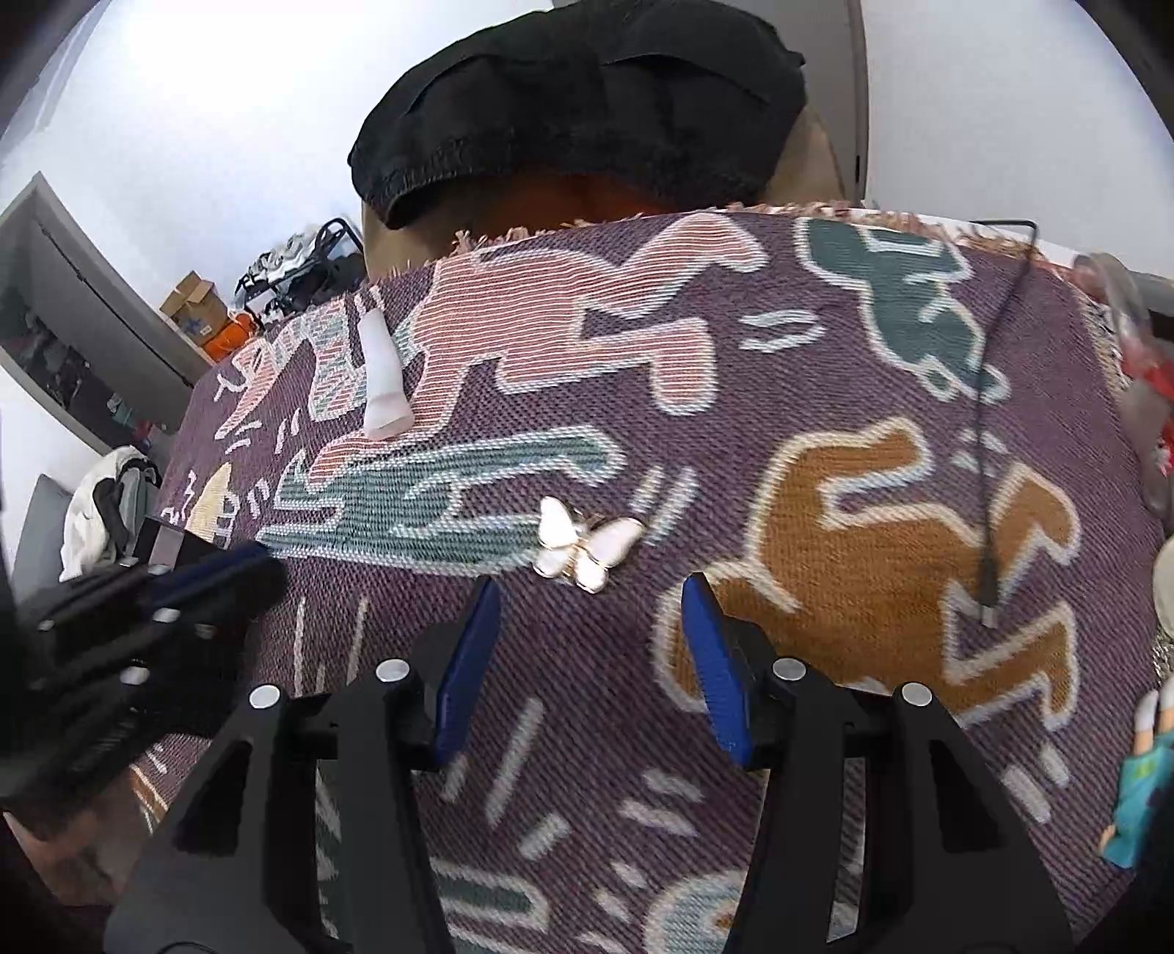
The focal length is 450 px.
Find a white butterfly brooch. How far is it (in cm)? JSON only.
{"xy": [580, 551], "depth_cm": 16.3}
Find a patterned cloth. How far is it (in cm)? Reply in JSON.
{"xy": [756, 385], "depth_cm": 18.2}
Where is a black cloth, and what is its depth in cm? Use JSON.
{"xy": [682, 100], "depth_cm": 28.9}
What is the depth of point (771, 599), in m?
0.14
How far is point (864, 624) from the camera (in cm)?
12.5
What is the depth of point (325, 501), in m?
0.23
